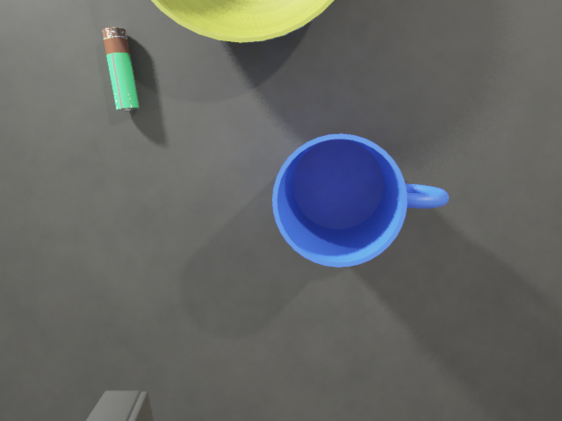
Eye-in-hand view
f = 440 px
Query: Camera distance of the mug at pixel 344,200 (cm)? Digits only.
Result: 37.8
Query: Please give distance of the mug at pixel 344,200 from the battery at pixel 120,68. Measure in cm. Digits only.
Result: 21.7
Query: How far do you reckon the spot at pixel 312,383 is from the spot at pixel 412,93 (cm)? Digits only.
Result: 28.0
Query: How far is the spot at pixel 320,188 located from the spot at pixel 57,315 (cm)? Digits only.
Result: 28.1
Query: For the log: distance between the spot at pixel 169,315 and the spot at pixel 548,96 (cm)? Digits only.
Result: 38.6
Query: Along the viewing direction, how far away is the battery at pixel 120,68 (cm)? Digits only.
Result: 37.1
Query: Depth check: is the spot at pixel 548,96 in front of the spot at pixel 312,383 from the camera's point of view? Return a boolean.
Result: True
